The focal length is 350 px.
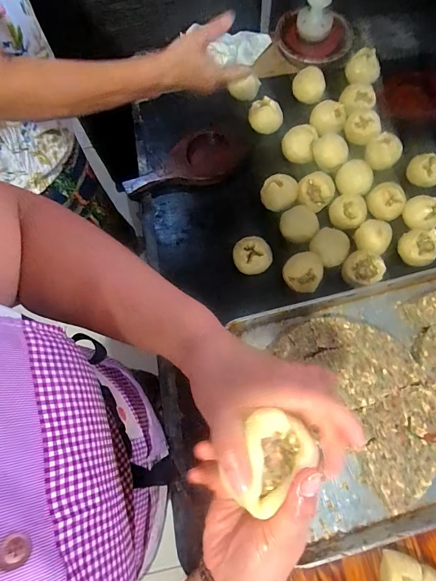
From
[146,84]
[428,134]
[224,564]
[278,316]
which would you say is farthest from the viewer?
[428,134]

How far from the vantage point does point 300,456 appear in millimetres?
255

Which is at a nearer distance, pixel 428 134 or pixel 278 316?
pixel 278 316

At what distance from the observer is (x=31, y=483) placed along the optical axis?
0.657 ft

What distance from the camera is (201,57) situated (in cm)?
52.6

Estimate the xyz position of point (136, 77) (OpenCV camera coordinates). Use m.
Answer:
(-0.115, -0.303, 0.511)

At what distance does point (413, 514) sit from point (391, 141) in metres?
0.72

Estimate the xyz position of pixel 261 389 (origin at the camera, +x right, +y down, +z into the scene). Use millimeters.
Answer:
(35, 78, 270)

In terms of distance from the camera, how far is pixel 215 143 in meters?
0.80

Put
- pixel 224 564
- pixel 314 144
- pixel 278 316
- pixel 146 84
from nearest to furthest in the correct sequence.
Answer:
1. pixel 224 564
2. pixel 146 84
3. pixel 278 316
4. pixel 314 144

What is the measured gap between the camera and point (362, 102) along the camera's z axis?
2.626 ft

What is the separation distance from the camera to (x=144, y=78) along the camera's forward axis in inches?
20.38

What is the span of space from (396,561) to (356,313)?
40.1 cm

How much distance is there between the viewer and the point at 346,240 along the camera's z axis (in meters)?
0.67

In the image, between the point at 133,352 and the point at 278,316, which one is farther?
the point at 133,352

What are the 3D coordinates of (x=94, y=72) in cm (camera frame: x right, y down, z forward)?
(-16.5, -29.5, 48.8)

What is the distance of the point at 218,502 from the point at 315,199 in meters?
0.61

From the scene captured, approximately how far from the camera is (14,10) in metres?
0.54

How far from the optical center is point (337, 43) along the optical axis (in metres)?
0.94

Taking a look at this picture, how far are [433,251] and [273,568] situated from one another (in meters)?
0.63

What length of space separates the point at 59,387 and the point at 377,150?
2.574ft

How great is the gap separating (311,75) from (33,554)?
0.96m

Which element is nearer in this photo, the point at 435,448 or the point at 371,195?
the point at 435,448
